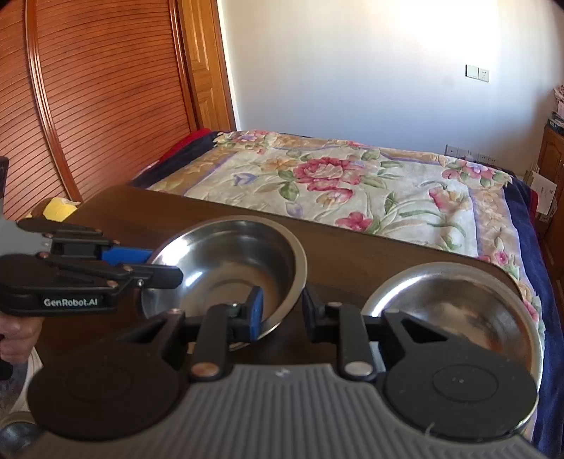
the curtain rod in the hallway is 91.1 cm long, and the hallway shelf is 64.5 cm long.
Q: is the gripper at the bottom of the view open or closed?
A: it looks open, with a gap between its black fingers.
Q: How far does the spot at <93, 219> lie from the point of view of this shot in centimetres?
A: 34.3
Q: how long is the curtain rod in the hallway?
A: 91.1 cm
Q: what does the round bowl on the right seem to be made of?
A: it seems to be made of shiny metal, probably stainless steel.
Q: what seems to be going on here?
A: it looks like metal bowls are being picked up or moved around on a table.
